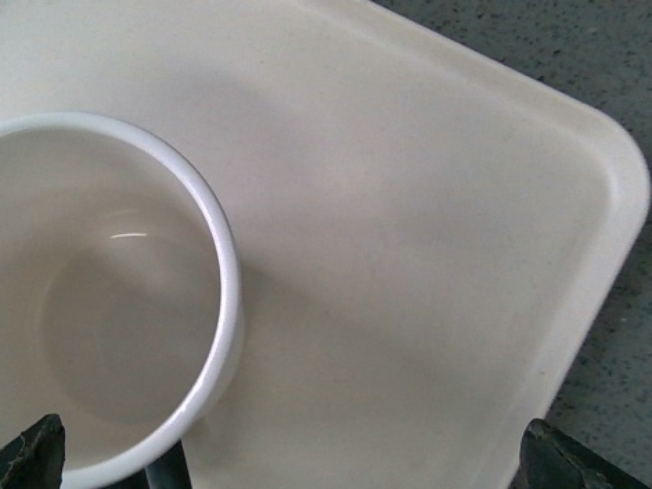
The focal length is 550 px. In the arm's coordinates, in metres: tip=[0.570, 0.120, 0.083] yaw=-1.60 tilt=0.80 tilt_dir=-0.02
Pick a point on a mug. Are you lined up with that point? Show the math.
Mug: at (56, 265)
Where the gripper would land, going straight down: (269, 449)
Offset right in the image ≈ -0.084 m
Offset up in the image ≈ 0.069 m
Image right, in the arm's axes = (cos(yaw), sin(yaw)) = (cos(-1.60), sin(-1.60)) = (-0.029, -1.000)
Image up, in the arm's axes = (-sin(yaw), cos(yaw)) = (1.000, -0.029)
Move = offset right · image right + offset up · image up = -0.084 · (-0.029, -1.000) + 0.069 · (1.000, -0.029) = (0.071, 0.082) m
Target = tip + move = (0.570, 0.120) + (0.071, 0.082) = (0.641, 0.202) m
Distance to move = √(0.071² + 0.082²) = 0.108 m
Lined up (within 0.02 m)? 0.108 ≥ 0.02, so no
